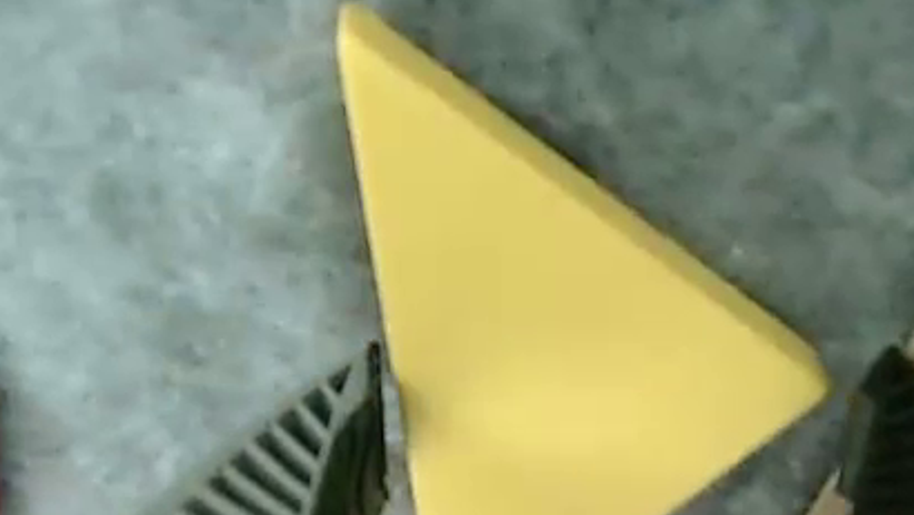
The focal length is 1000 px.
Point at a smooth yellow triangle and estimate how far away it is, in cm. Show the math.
Position in the image: (585, 373)
Edges: (388, 339), (722, 282)
Size in pixels = √((722 − 388)² + (339 − 282)²) = 339 px
True size ≈ 3.9 cm
Depth = focal length × true size / size in pixels = 1000 × 3.9 / 339 = 11.5 cm
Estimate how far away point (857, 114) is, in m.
0.108
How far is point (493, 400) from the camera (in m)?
0.121
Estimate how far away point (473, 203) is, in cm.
10.6
